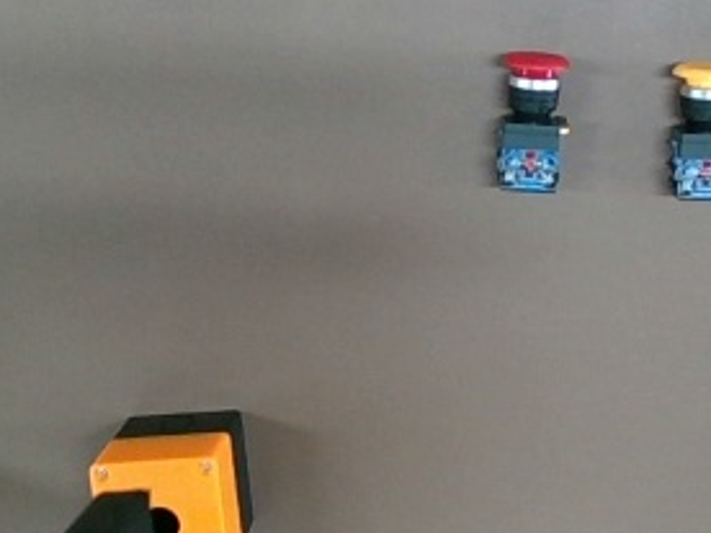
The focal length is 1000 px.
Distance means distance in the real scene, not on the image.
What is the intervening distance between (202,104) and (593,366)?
0.931 feet

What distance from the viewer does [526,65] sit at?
540 mm

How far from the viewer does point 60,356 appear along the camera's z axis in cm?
65.1

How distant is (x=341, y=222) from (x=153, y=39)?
15.2 cm

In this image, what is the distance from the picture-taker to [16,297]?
2.109 feet

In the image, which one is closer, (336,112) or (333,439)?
(336,112)

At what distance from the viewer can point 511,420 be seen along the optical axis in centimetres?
62.9

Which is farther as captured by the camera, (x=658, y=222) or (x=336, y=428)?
(x=336, y=428)

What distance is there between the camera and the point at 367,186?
1.961 feet

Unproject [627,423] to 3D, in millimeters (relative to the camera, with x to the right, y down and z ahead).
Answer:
(170, 98, 620)

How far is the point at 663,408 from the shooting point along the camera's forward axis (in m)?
0.615

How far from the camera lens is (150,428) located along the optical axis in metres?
0.647

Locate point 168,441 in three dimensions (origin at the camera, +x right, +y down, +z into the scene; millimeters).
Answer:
(-105, 99, 619)

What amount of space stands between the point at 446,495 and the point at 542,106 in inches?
10.13

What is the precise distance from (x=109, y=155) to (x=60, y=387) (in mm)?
149

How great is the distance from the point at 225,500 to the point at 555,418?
0.657ft

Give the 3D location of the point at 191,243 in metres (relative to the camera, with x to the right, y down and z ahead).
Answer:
(-0.095, -0.016, 0.621)

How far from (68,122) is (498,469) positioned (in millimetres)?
335

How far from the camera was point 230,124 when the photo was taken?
59.7cm

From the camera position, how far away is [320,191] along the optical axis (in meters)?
0.602
